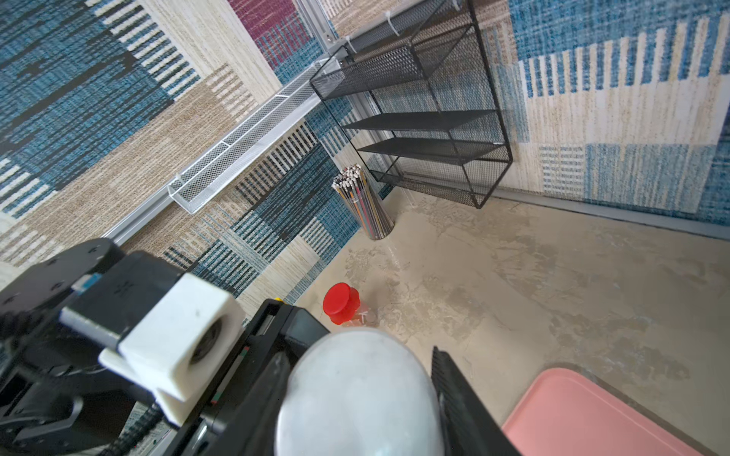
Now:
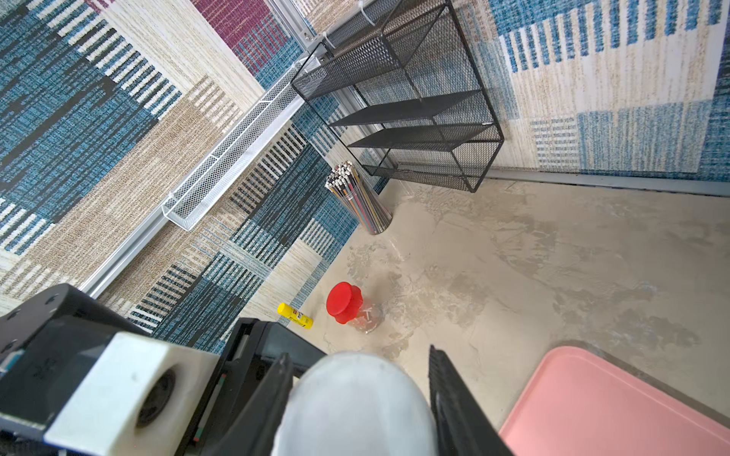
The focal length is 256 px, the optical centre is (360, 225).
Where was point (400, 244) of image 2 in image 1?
[399, 252]
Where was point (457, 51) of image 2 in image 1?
[476, 70]
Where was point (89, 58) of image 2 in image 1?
[113, 31]
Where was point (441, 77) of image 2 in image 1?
[458, 94]
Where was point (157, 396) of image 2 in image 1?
moved
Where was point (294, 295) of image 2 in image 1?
[287, 291]
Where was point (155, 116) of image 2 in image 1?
[171, 97]
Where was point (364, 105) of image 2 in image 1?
[377, 112]
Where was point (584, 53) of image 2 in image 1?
[599, 86]
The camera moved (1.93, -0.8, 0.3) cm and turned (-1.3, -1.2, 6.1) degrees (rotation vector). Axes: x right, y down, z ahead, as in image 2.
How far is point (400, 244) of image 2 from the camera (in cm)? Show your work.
In image 1: (399, 252)
Lens distortion: small
With the camera's turn undone = (399, 252) rotated by (1.3, 1.2, -6.1) degrees = (407, 242)
Shift in x = 407 - 400 = 7 px, too small to triangulate
Estimated depth ≈ 62.5 cm
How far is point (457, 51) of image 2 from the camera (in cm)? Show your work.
In image 1: (476, 70)
Lens distortion: small, but non-square pixels can throw off triangulation
Estimated depth ≈ 44.0 cm
